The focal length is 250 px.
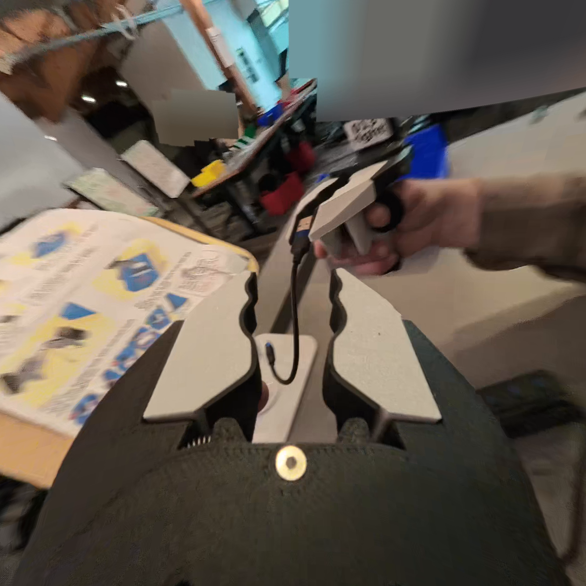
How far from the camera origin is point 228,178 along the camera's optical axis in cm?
233.0

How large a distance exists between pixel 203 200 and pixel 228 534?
326.7cm

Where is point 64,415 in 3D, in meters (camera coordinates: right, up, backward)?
(-0.230, -0.123, -0.248)

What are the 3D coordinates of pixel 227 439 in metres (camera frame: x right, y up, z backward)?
(-0.015, -0.033, -0.056)

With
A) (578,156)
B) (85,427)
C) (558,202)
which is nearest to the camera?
(85,427)

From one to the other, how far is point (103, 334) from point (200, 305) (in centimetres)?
28.0

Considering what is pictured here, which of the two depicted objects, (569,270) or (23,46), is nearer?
(569,270)

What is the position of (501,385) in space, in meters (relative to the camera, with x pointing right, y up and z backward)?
(0.219, -0.097, -0.259)

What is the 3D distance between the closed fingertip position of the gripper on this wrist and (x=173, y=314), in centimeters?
24.8

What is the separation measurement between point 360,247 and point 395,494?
17.5 centimetres

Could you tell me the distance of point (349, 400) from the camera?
6.7cm

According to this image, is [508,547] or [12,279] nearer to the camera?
[508,547]

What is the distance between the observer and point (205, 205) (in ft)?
9.731

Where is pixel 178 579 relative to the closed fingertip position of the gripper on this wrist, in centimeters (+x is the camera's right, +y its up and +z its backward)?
(-1.7, -5.3, 10.6)

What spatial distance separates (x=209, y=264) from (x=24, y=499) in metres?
2.762

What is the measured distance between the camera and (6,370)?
0.257 metres

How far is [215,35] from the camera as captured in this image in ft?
11.228

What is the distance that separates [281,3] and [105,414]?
752.5 centimetres

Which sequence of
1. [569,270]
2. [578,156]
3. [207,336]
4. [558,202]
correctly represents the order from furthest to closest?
[578,156] > [569,270] > [558,202] > [207,336]

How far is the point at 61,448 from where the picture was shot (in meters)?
0.235

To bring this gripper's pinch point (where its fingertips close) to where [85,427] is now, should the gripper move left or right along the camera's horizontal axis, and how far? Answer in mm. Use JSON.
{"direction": "left", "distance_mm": 50}

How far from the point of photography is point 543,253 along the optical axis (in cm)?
23.9

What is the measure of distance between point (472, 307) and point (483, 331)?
1.63 inches

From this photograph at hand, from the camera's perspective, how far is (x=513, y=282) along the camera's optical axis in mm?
337

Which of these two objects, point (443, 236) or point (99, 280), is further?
point (99, 280)

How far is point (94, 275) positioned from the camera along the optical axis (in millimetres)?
336

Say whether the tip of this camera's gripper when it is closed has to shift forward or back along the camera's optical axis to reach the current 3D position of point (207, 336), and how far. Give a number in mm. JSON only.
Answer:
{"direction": "back", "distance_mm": 58}
